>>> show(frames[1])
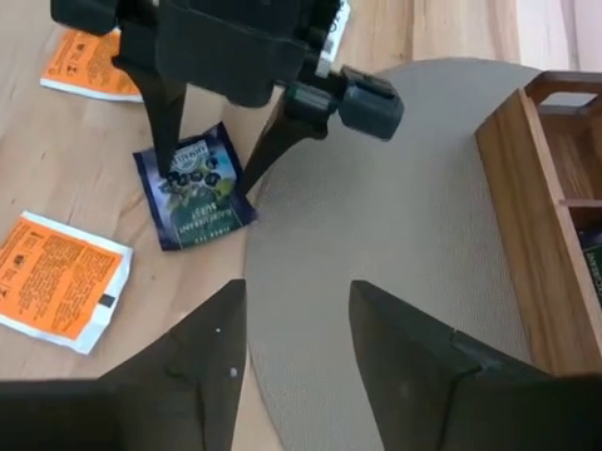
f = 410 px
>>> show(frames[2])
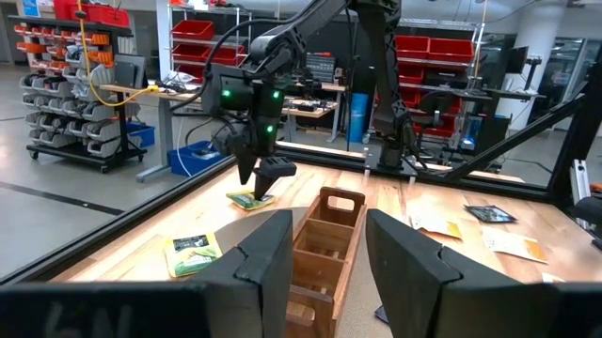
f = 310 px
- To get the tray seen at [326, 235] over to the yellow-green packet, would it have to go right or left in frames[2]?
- left
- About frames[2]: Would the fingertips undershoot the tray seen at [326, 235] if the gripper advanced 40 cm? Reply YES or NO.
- NO
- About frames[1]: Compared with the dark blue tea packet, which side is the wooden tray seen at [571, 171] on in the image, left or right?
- right
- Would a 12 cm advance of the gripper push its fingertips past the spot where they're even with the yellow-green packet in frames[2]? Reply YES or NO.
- NO
